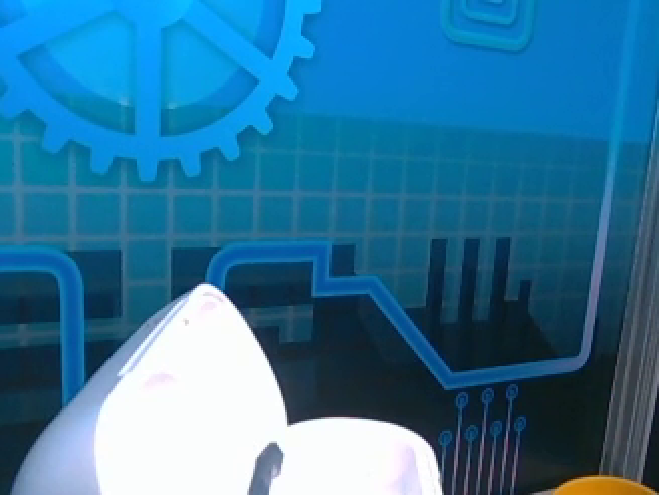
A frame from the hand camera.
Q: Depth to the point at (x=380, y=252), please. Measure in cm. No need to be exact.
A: 73 cm
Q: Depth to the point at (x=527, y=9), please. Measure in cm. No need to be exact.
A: 78 cm
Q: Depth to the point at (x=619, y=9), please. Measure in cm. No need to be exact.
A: 85 cm
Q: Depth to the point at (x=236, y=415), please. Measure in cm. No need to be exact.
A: 8 cm
